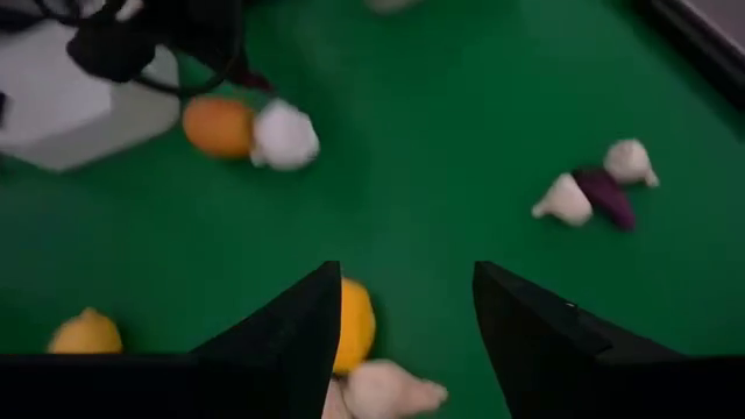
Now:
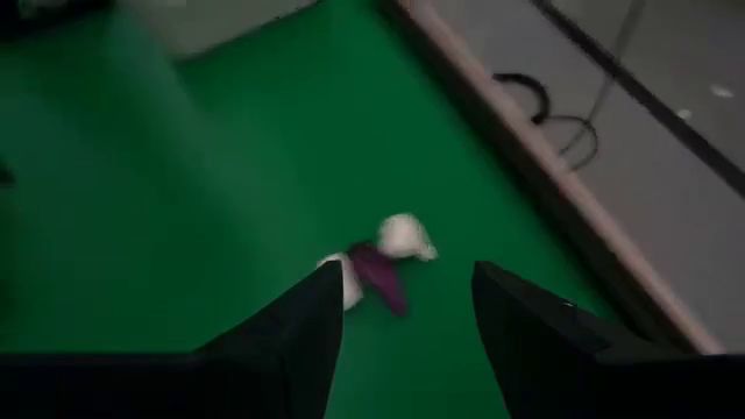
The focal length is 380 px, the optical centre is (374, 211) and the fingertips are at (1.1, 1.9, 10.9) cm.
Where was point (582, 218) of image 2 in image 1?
out of view
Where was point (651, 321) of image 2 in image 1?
out of view
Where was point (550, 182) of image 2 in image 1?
out of view
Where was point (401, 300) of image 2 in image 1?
[628, 217]
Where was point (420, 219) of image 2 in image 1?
[640, 148]
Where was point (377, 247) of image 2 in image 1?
[602, 170]
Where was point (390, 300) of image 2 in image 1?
[617, 217]
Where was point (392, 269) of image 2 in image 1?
[619, 190]
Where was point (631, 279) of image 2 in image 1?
out of view
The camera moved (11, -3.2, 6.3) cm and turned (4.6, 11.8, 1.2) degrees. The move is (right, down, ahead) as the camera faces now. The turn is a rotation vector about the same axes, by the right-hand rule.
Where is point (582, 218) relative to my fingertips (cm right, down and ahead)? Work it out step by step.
In image 1: out of view, so can't triangulate
Depth ≈ 24.9 cm
Right of the camera ≈ 13.8 cm
Down from the camera ≈ 0.5 cm
Offset = (right, down, depth) - fingertips = (13.8, 0.5, 24.9) - (1.1, 1.9, 10.9) = (12.7, -1.4, 14.0) cm
Would closing now pinch that exact spot? no
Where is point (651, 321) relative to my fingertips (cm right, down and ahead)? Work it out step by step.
In image 1: out of view, so can't triangulate
Depth ≈ 22.1 cm
Right of the camera ≈ 16.3 cm
Down from the camera ≈ 6.5 cm
Offset = (right, down, depth) - fingertips = (16.3, 6.5, 22.1) - (1.1, 1.9, 10.9) = (15.2, 4.6, 11.2) cm
Would closing now pinch that exact spot? no
